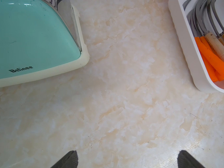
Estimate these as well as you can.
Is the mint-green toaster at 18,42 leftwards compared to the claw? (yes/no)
yes
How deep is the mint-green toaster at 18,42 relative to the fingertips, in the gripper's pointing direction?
5.3 inches
